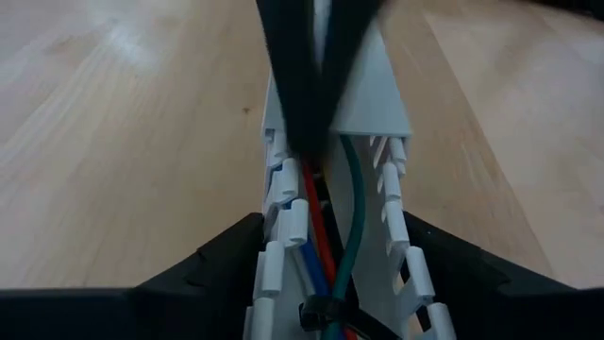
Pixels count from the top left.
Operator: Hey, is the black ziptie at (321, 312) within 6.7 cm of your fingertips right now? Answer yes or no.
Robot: Yes
